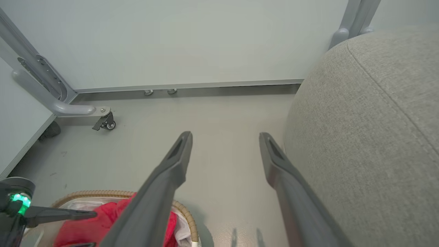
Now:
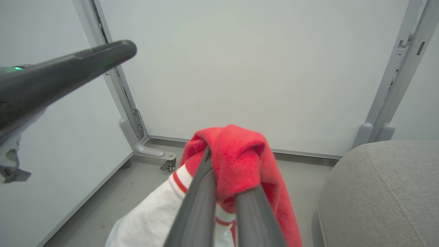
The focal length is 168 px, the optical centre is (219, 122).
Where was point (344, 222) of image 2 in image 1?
[313, 156]
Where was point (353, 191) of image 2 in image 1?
[328, 110]
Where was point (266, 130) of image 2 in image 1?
[218, 57]
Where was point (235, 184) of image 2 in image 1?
moved
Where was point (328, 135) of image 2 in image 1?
[295, 53]
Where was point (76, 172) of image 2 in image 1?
out of view
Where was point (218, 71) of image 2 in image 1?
out of view
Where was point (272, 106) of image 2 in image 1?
[220, 19]
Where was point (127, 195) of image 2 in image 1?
[59, 167]
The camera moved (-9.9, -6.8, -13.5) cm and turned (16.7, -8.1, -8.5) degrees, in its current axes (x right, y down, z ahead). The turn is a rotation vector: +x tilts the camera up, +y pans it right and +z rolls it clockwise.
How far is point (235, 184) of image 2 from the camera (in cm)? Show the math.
Same point in image 1: it moved, so can't triangulate
Estimated depth: about 7.1 cm
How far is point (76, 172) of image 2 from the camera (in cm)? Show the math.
Same point in image 1: out of view, so can't triangulate
Estimated depth: about 54.4 cm
